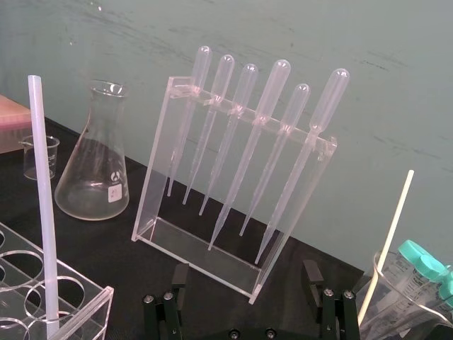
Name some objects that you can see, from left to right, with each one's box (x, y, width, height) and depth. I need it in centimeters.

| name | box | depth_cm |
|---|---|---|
| small glass beaker | [19, 135, 40, 45] | 36.5 |
| glass conical flask | [55, 80, 75, 140] | 30.9 |
| clear acrylic pipette rack | [132, 60, 205, 244] | 35.3 |
| clear plastic pipette | [167, 46, 45, 150] | 24.4 |
| clear plastic pipette | [183, 55, 51, 150] | 24.4 |
| clear plastic pipette | [199, 64, 59, 151] | 22.8 |
| clear plastic pipette | [208, 60, 82, 190] | 21.7 |
| clear plastic pipette | [240, 84, 70, 152] | 22.3 |
| clear plastic pipette | [255, 69, 95, 195] | 21.3 |
| small glass beaker | [353, 252, 100, 88] | 23.5 |
| large glass beaker | [354, 252, 99, 88] | 22.7 |

